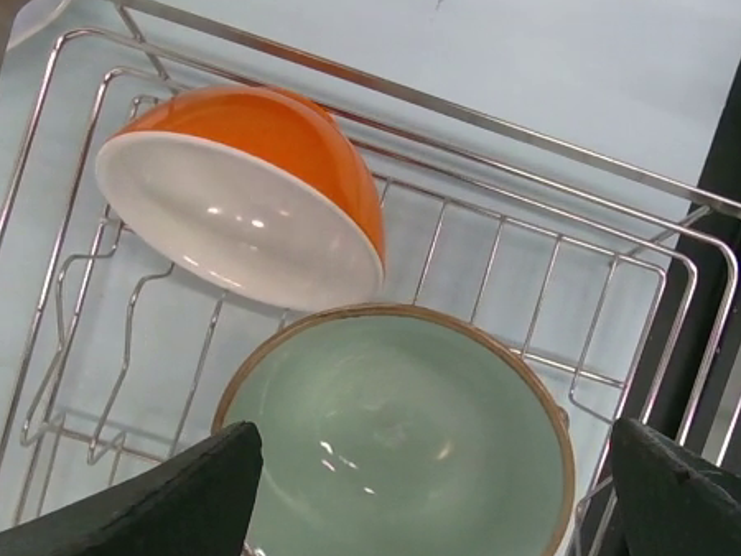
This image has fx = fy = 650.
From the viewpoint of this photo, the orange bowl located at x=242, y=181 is 0.237 metres away.
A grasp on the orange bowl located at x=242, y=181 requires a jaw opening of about 0.096 metres.
